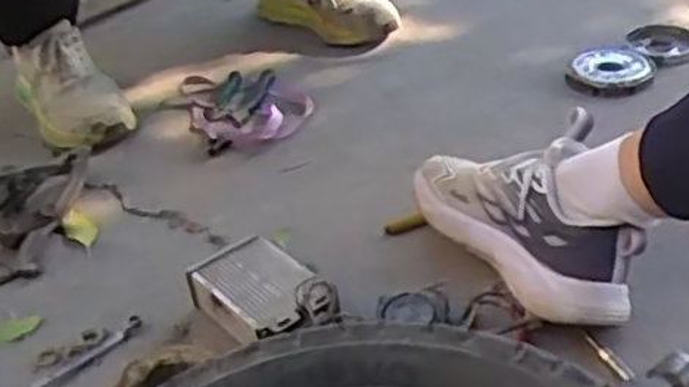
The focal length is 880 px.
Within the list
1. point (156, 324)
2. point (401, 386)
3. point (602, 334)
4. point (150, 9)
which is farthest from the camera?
point (150, 9)

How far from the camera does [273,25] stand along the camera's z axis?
4.285 feet

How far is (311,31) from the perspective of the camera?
1.264 metres

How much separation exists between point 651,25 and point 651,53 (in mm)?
93

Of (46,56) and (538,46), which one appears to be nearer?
(46,56)

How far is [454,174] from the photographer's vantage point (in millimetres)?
824

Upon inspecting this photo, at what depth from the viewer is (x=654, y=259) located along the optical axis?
80.1 centimetres

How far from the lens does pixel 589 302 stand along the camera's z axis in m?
0.712

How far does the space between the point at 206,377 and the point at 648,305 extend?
42.8cm

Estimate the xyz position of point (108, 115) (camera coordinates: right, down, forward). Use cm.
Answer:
(-28.4, -9.4, 106.4)

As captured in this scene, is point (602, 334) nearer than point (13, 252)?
Yes

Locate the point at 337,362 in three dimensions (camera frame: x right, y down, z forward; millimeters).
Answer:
(-4, 97, 501)

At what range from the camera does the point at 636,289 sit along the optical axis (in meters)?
0.782

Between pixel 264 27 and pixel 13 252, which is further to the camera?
pixel 264 27

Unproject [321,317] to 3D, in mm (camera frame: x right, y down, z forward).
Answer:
(-19, 104, 742)

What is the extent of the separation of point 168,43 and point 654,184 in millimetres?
897

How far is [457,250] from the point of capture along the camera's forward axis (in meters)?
0.811

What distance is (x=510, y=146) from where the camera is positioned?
1.029 meters

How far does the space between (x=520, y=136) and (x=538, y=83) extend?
144 mm

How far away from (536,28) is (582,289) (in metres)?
0.618

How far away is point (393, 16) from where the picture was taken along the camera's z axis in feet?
4.007

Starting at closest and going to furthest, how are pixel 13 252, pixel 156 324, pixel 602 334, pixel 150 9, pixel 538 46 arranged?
pixel 602 334, pixel 156 324, pixel 13 252, pixel 538 46, pixel 150 9

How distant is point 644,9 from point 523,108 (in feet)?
1.056
